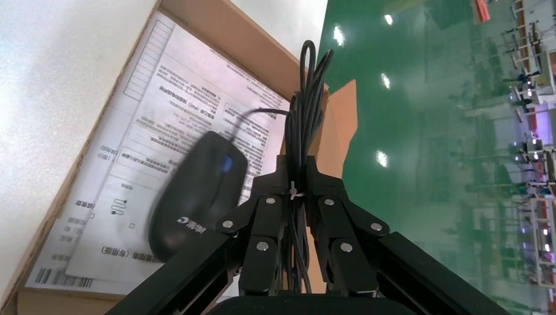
**How far does the camera sit from point (46,117)? Give it in inches. Don't use digits.**
seven inches

**Can you see whether point (441,291) or point (56,231) is farther from the camera?**
point (56,231)

**Depth check: which is nearer the camera, point (144,121) or point (263,269)?**
point (263,269)

